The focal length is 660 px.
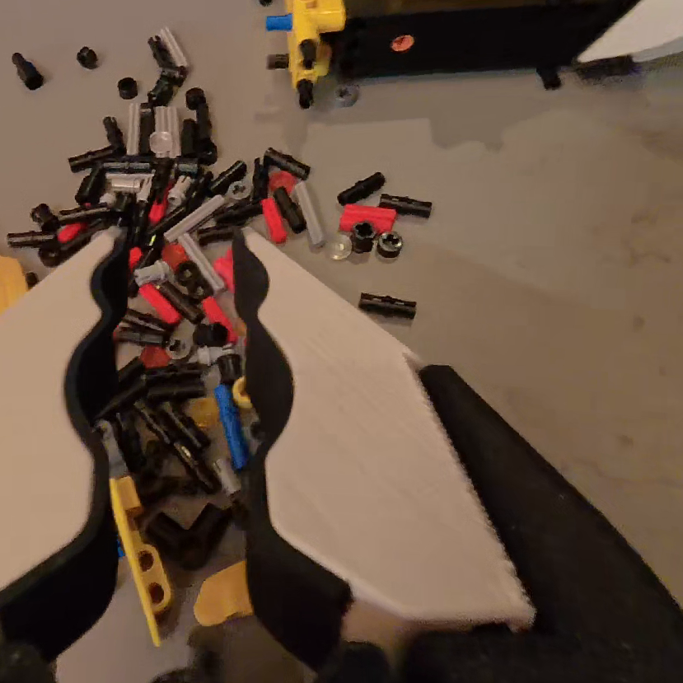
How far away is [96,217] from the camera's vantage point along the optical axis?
199 mm

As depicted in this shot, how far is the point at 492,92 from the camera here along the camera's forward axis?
246 millimetres

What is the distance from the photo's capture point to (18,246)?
0.197 m

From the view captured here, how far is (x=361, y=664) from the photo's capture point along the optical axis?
0.063m

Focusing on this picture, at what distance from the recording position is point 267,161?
0.715 ft

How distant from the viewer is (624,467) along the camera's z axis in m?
0.194
